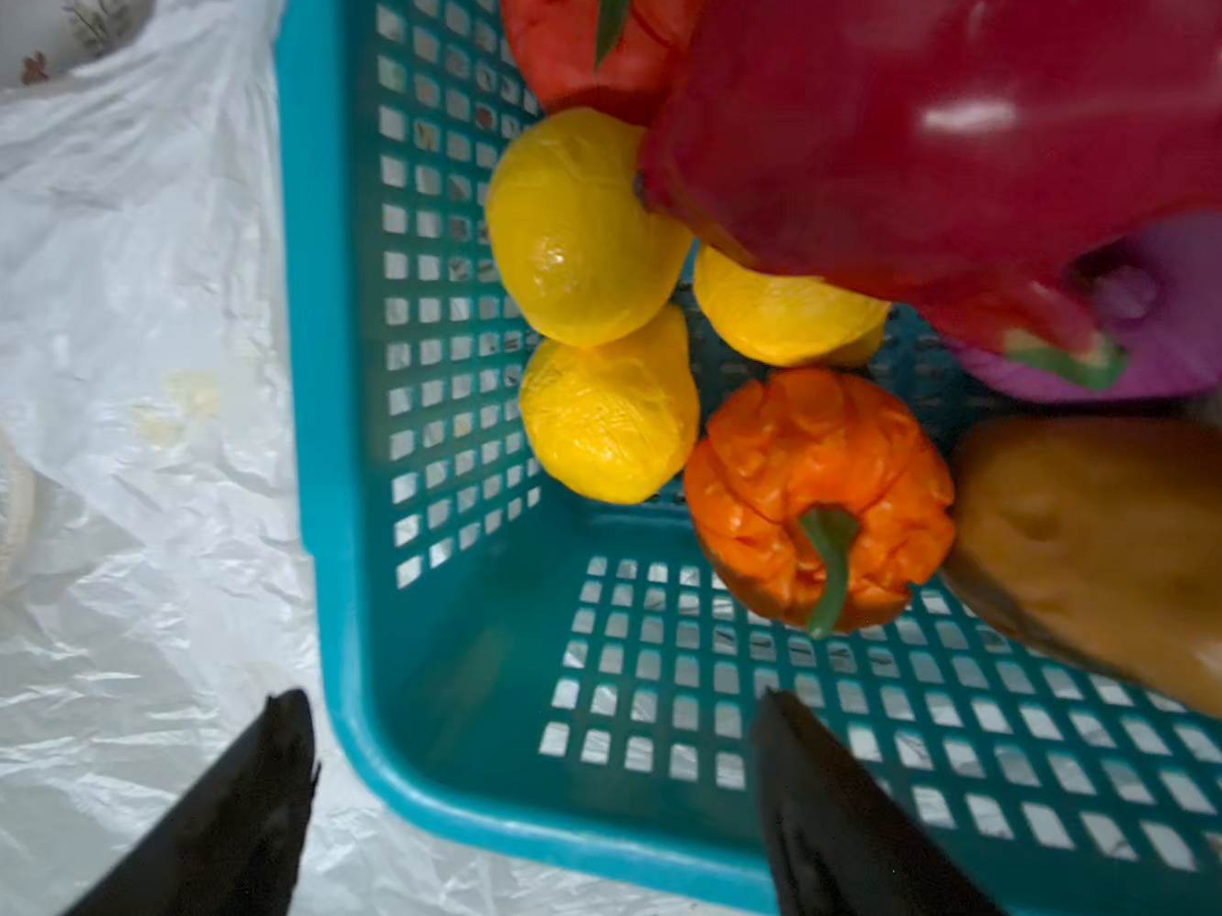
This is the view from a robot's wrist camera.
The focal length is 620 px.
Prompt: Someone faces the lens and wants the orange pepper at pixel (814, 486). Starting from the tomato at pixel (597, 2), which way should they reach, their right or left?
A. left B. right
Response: A

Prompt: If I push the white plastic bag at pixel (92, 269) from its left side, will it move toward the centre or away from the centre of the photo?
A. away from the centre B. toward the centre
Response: B

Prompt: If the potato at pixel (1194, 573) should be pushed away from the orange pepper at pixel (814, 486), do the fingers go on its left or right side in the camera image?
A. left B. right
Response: A

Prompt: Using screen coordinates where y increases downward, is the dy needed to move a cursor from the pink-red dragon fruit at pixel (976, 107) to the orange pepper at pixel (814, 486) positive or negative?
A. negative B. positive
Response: B

